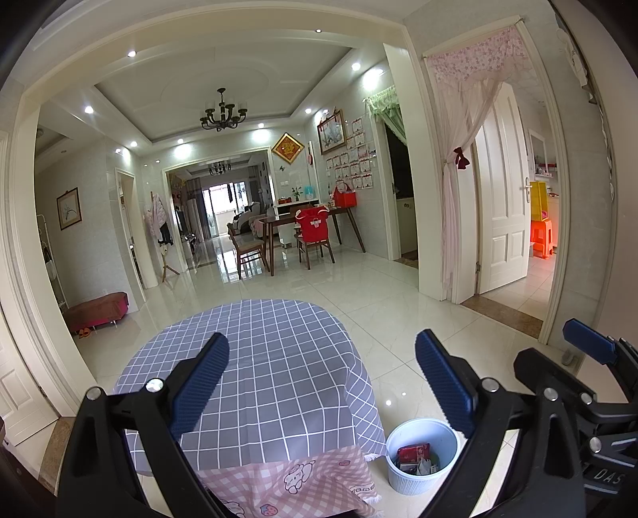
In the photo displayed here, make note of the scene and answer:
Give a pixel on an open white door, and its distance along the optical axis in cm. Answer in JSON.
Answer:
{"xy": [503, 207], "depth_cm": 163.8}

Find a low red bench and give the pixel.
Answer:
[98,311]

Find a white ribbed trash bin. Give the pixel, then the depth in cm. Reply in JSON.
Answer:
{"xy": [422, 458], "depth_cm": 61.4}

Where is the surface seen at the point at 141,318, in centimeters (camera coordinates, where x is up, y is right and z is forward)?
(-65.0, -222.5, 238.5)

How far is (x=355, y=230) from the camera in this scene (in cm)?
358.4

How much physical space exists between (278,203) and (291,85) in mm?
2341

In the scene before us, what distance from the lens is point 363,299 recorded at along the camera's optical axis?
219.3cm

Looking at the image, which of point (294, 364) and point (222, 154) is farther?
point (222, 154)

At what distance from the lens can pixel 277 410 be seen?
0.337 m

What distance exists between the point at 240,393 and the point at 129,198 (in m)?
4.397

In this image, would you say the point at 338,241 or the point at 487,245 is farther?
the point at 338,241

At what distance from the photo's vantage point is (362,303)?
2.120 m

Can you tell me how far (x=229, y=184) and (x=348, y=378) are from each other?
5.413 m

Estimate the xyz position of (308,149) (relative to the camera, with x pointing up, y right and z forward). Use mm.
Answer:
(2339, -264, 4516)

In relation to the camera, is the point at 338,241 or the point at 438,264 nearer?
the point at 438,264

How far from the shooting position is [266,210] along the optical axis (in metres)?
5.243

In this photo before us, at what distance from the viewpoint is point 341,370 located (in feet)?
1.357

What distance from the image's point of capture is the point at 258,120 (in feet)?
12.437

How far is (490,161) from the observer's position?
1.511 metres

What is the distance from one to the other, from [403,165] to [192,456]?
3170mm
